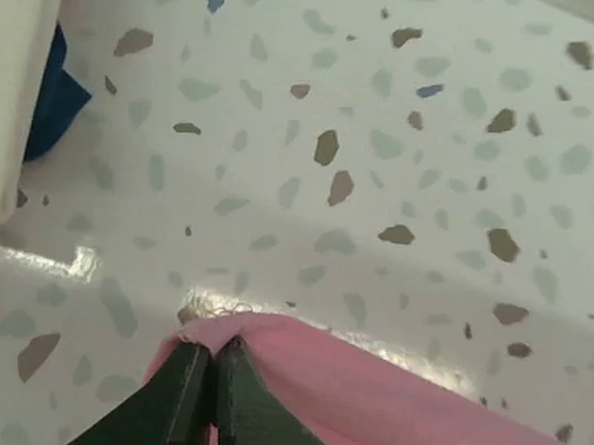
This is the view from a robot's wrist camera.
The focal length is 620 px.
Give me the depth of the point at 547,291. A rough figure will do. Write numbers in words.
Answer:
Thirty-five centimetres
How far does the point at 13,65 lie from the point of view of this shot? A rough figure will do. Write numbers in words.
Answer:
Twenty centimetres
Now find how far the point at 512,415 is from the point at 547,291. A rough figure will do. Write numbers in words.
Answer:
Seven centimetres
